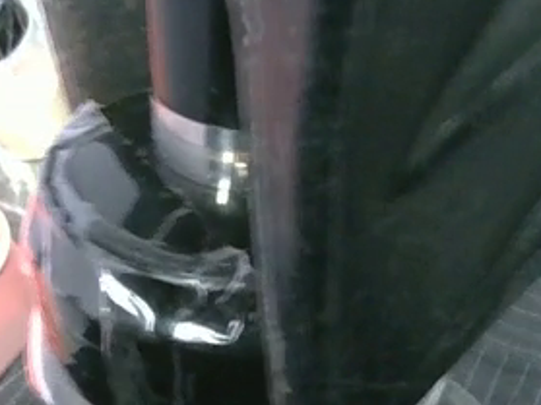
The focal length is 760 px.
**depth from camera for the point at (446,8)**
Roughly 0.056m

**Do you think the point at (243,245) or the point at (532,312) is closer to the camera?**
The point at (243,245)

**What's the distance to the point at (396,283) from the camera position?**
Roughly 0.071m

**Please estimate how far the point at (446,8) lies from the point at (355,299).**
Roughly 0.027m

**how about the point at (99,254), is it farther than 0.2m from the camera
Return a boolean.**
False

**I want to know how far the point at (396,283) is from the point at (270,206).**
Roughly 0.015m

